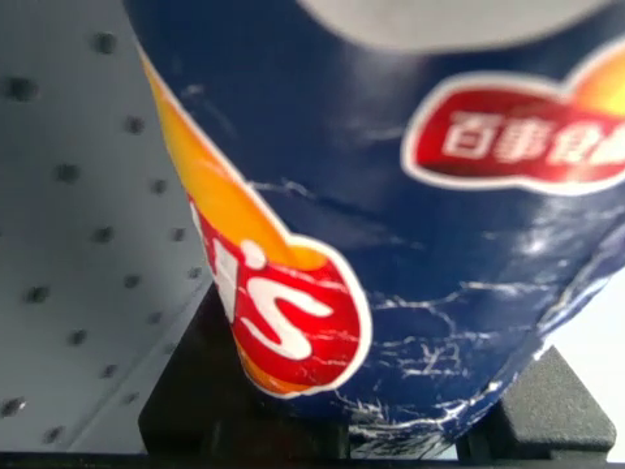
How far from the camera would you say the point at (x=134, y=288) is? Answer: The distance between the camera and the point at (x=134, y=288) comes out to 15.1 cm.
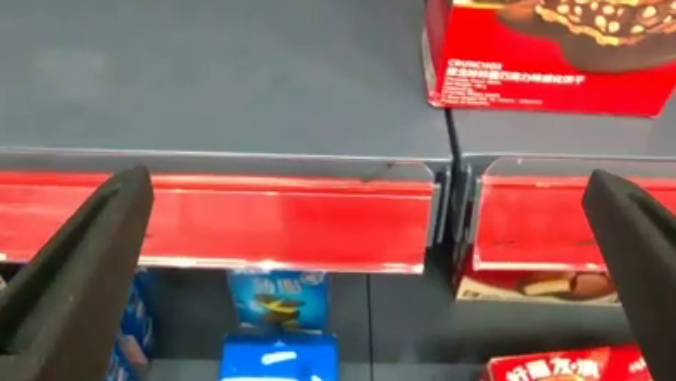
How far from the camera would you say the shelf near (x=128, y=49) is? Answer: The distance between the camera and the shelf near (x=128, y=49) comes out to 27.6 cm.
